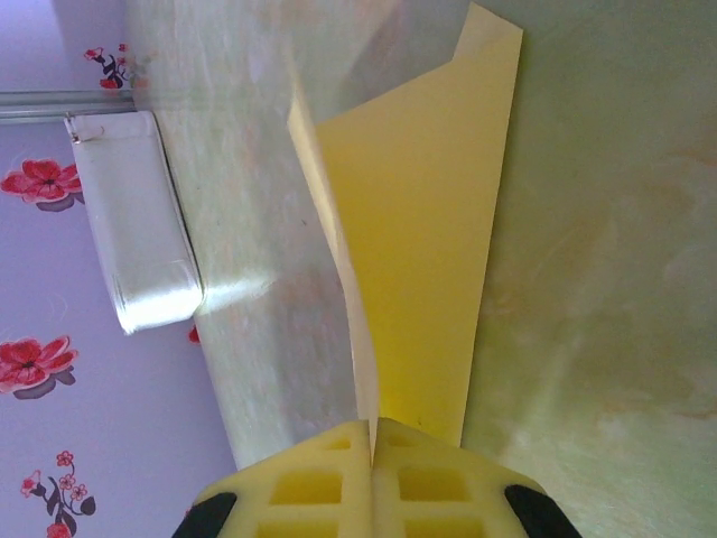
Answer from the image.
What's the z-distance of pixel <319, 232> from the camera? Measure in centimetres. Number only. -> 21.1
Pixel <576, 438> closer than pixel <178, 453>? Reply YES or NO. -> YES
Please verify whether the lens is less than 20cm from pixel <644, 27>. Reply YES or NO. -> YES
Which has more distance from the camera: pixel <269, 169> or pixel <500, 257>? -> pixel <269, 169>
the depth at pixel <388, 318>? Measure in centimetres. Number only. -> 15.1
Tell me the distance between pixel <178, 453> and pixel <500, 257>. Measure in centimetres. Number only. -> 68.8
